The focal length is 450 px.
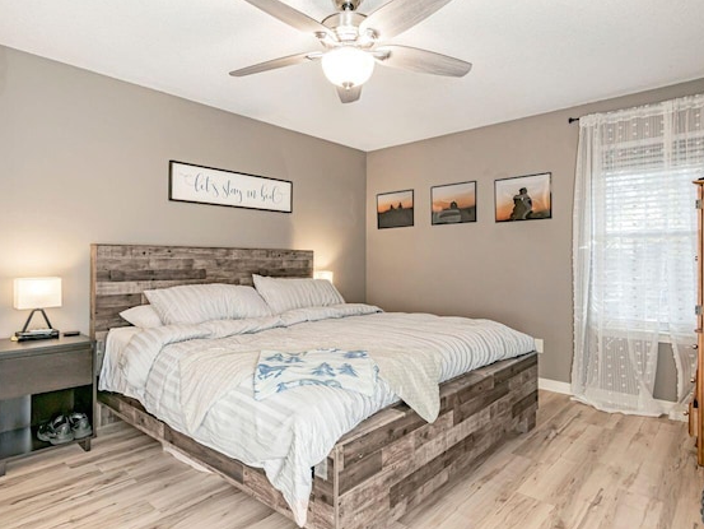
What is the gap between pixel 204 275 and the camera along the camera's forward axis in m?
3.70

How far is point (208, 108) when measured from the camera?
3.82 meters

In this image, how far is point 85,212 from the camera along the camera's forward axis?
313 centimetres

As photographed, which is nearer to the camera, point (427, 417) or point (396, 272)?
point (427, 417)

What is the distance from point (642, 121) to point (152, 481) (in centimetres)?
418

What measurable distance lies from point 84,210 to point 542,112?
383 cm

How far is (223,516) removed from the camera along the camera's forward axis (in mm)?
2063

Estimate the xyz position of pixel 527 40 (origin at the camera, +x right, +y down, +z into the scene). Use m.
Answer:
(1.05, -1.33, 2.72)

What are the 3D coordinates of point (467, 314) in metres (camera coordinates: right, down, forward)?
(1.17, 0.50, 4.60)

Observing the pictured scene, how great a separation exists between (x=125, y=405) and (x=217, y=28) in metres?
2.33

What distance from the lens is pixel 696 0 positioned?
2.31 metres

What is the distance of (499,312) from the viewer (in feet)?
14.4

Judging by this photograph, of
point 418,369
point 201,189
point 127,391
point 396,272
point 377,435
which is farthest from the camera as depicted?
point 396,272

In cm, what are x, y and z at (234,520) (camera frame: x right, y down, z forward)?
(-53, 116, 203)

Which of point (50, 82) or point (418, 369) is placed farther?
point (50, 82)

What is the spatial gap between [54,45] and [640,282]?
4.43 meters

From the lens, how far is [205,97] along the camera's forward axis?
11.9 feet

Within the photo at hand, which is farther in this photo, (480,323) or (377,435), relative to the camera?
(480,323)

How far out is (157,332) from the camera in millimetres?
2599

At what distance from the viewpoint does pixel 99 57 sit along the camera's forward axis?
2.95 meters

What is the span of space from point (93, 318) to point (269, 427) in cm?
203

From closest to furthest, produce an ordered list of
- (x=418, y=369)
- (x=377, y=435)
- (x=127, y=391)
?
(x=377, y=435) → (x=418, y=369) → (x=127, y=391)

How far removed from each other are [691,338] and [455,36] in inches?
107
